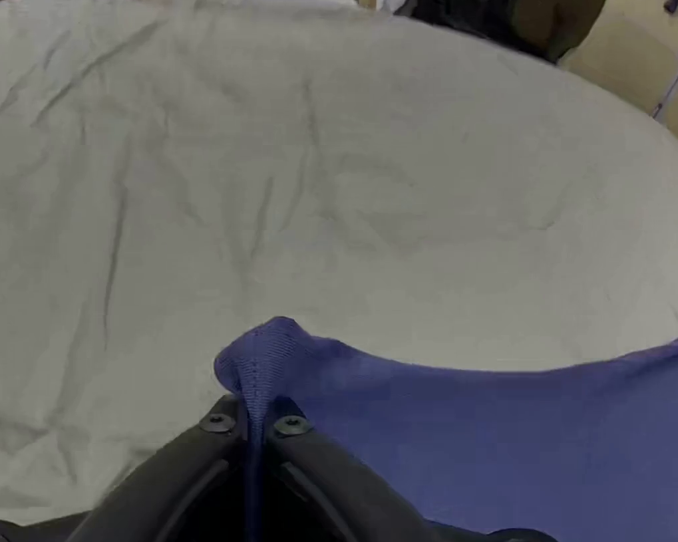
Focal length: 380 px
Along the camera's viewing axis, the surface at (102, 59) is 317 millimeters out.
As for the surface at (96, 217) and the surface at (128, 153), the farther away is the surface at (128, 153).
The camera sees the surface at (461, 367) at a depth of 220 millimeters.
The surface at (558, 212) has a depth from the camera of 349 millimeters.
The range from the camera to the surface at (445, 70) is 493 millimeters.
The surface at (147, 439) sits 150 millimeters from the camera.
